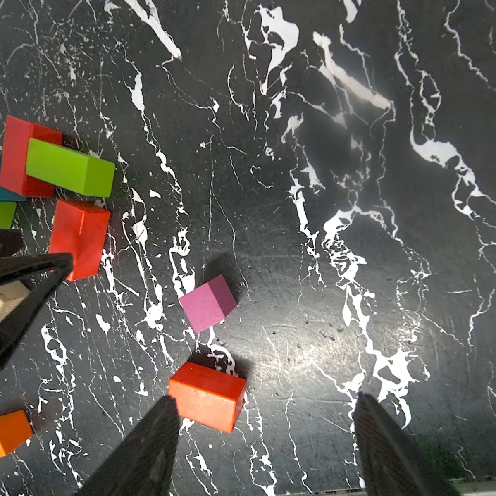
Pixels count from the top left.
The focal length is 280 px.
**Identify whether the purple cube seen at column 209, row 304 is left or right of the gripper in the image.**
left

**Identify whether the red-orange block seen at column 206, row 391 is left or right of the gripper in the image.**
left

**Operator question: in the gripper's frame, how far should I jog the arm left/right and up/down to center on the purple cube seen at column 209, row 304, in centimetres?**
left by 5.2 cm; down by 4.1 cm

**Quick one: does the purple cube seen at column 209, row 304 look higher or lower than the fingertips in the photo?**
higher

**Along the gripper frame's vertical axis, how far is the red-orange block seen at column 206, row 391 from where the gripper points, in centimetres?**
down by 10.6 cm

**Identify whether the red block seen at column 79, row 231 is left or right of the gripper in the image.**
left

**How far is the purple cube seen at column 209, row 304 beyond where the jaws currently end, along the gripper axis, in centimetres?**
11.1 cm

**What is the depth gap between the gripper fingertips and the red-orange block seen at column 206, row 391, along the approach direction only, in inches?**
3.6 in

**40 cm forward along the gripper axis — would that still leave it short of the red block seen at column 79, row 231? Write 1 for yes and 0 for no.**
0

